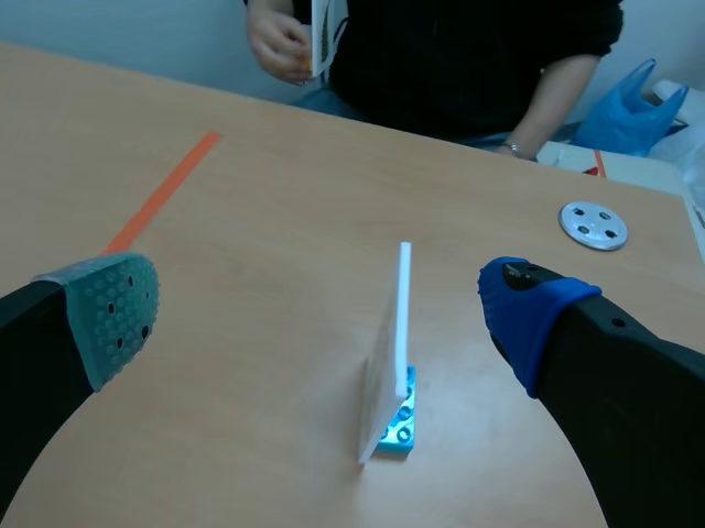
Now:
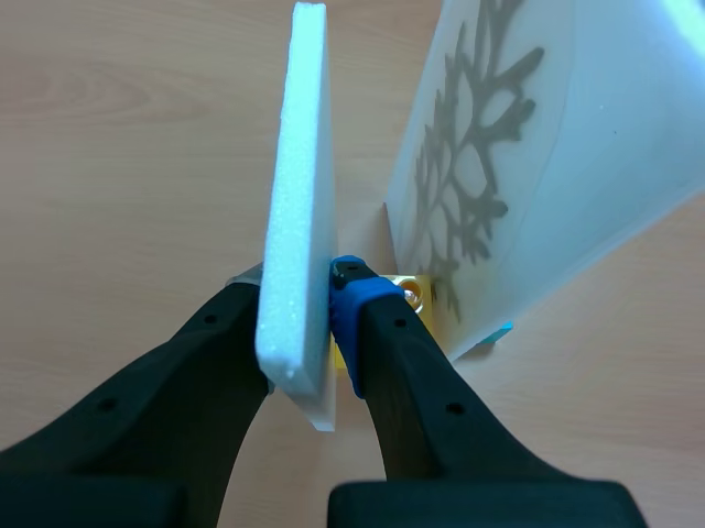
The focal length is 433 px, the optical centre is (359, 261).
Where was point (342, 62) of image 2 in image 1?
[365, 258]
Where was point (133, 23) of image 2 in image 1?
[248, 219]
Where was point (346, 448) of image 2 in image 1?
[317, 498]
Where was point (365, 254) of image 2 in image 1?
[352, 386]
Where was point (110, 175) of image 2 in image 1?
[220, 315]
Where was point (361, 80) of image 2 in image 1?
[374, 273]
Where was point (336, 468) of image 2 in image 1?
[309, 508]
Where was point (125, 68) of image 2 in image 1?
[238, 248]
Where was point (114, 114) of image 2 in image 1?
[227, 277]
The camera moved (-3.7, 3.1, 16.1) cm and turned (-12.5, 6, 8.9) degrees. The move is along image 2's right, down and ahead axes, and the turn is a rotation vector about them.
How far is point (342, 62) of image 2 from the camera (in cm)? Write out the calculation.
In image 1: (365, 258)
Lens distortion: small
Corrected for the turn = (365, 258) rotated by (12.5, -6, -8.9) degrees = (311, 165)
Parallax in y = 165 − 62 = 103 px
Pixels from centre = 165 − 261 = -96 px
Depth = (focal length × move down − pixels from centre × move ahead) / parallax = (433 × 3.1 − (-96) × 16.1) / 103 = (1342.3 − (-1545.6)) / 103 = 2887.9 / 103 = 28.0 cm
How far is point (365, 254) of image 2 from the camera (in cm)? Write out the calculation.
In image 1: (352, 386)
Lens distortion: small
Corrected for the turn = (352, 386) rotated by (12.5, -6, -8.9) degrees = (319, 292)
Parallax in x = 319 − 365 = -46 px
Pixels from centre = 319 − 359 = -40 px
Depth = (focal length × move right − pixels from centre × move ahead) / parallax = (433 × (-3.7) − (-40) × 16.1) / (-46) = (-1602.1 − (-644)) / (-46) = -958.1 / (-46) = 20.8 cm
